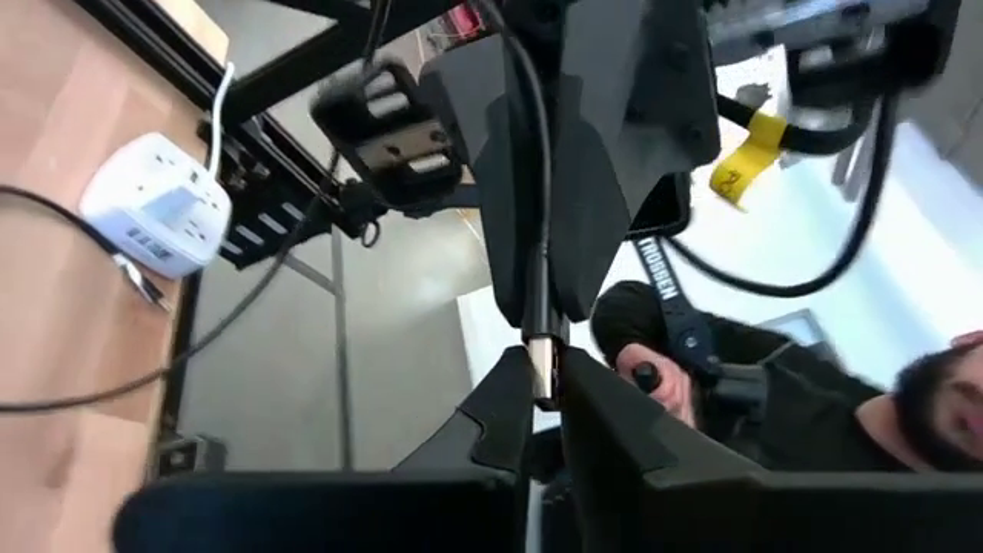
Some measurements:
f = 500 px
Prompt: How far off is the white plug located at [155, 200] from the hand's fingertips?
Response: 0.433 metres.

